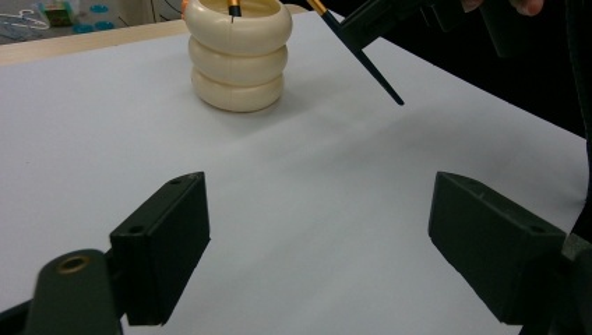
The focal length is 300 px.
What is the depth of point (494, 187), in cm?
31.1
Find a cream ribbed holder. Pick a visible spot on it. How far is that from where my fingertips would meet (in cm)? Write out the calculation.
Where the fingertips would meet: at (321, 187), depth ~ 11.4 cm
Cream ribbed holder: at (238, 45), depth ~ 27.1 cm
Forward = object depth - fingertip depth = 27.1 - 11.4 = 15.7 cm
Right of the fingertips ~ -6.2 cm
Down from the fingertips ~ -11.7 cm
Straight-line distance = sqrt(forward**2 + right**2 + down**2) = sqrt(15.7**2 + (-6.2)**2 + (-11.7)**2) = 20.5 cm
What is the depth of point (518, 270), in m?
0.066
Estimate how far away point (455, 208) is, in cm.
8.6
